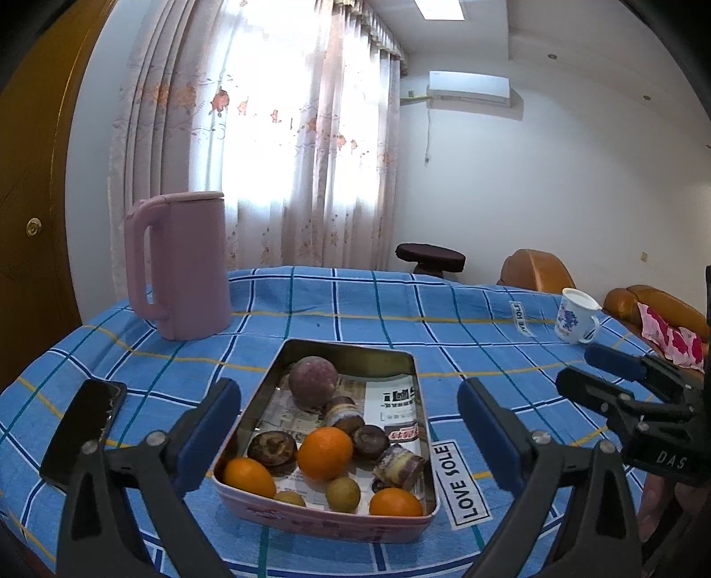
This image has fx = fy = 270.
Of the pink kettle @ [182, 267] and the dark stool @ [429, 256], the one in front from the camera's view is the pink kettle.
Of the large purple fruit @ [313, 380] and the white printed mug @ [576, 316], the one in front from the camera's view is the large purple fruit.
Of the point at [520, 140] and the point at [334, 363], the one in front from the camera's view is the point at [334, 363].
Of the point at [205, 511] and the point at [370, 89], the one in front from the camera's view is the point at [205, 511].
Of the point at [241, 185] and the point at [317, 426], the one in front from the camera's view is the point at [317, 426].
The real-world distance between the pink kettle @ [182, 267] and the dark stool @ [429, 256] is approximately 1991 millimeters.
